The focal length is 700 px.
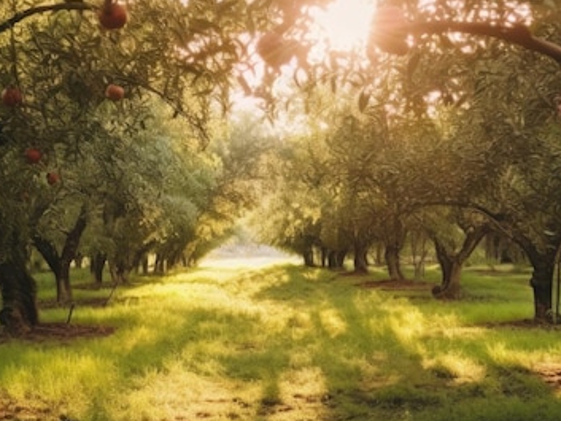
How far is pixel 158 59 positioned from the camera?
8008mm

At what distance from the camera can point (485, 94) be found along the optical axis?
8.14 m

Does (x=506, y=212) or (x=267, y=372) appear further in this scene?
(x=506, y=212)

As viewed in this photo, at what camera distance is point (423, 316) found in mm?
22226

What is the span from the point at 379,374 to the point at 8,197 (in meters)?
7.33

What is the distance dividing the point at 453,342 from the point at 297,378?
17.5 feet

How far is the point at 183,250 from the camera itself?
66.3 meters

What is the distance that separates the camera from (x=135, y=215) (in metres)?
21.2

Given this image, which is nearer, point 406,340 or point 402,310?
point 406,340

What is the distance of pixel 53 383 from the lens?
36.8 feet

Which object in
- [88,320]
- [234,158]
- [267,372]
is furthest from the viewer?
[234,158]

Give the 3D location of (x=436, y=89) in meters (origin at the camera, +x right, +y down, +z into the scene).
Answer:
(1.39, -1.09, 6.47)

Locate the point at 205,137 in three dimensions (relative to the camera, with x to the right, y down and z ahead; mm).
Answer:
(-1013, -988, 9457)

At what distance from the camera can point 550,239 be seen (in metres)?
20.2

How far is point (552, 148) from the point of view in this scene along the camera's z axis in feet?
38.7

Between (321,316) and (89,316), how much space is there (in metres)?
7.31

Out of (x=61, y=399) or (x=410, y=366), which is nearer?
(x=61, y=399)

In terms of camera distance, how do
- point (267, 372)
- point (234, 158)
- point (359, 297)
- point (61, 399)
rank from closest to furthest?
point (61, 399), point (267, 372), point (359, 297), point (234, 158)

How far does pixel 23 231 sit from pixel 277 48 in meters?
11.3

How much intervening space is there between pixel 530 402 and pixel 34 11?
28.4 ft

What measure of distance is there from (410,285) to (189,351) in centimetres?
2556

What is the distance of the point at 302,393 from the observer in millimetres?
11676

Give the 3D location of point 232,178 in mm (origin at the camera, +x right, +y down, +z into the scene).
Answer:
(-3827, -2532, 55969)
